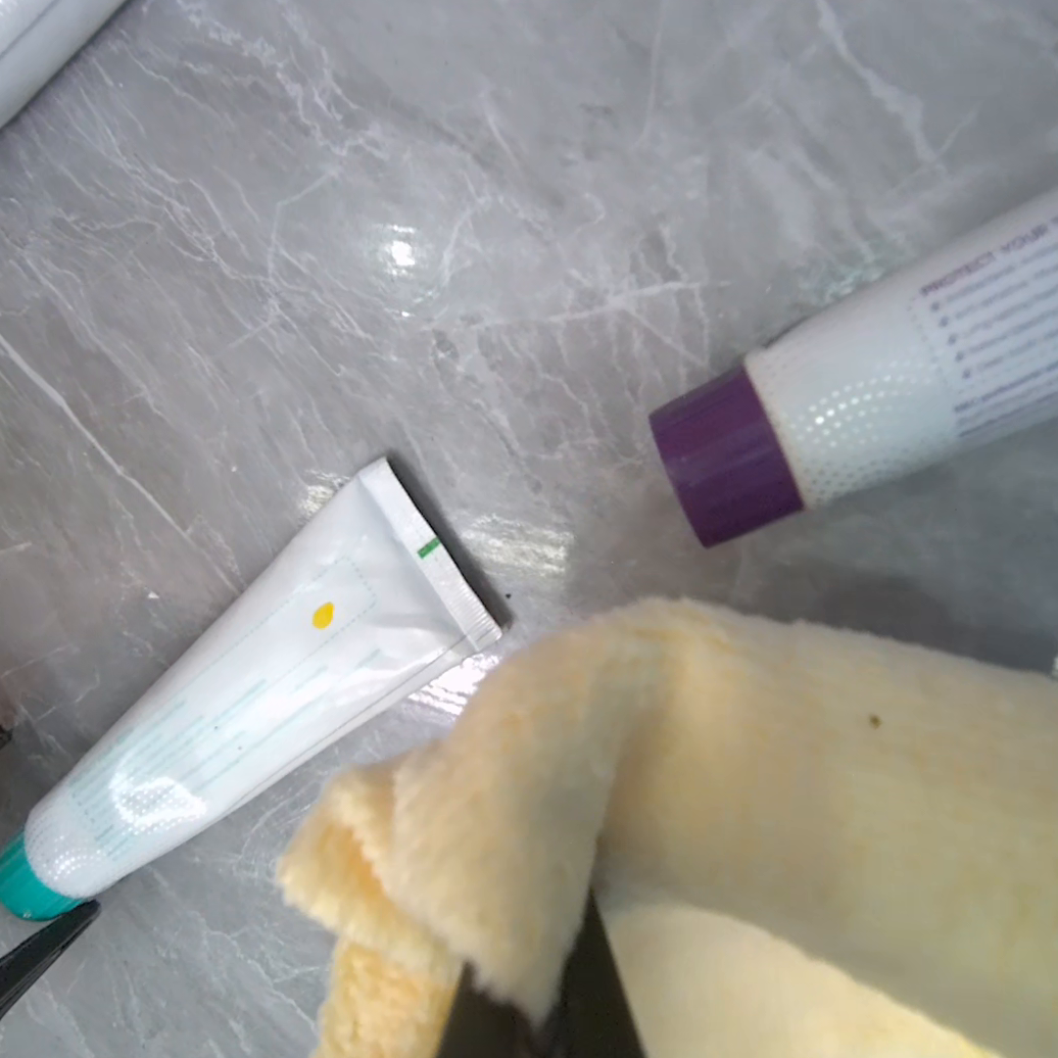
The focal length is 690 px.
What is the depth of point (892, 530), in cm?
13.7
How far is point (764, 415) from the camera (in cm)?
11.4
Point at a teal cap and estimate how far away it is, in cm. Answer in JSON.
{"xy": [27, 898], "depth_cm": 20.1}
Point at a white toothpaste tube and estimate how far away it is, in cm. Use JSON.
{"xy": [361, 613], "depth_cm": 17.3}
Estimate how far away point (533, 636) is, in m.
0.16
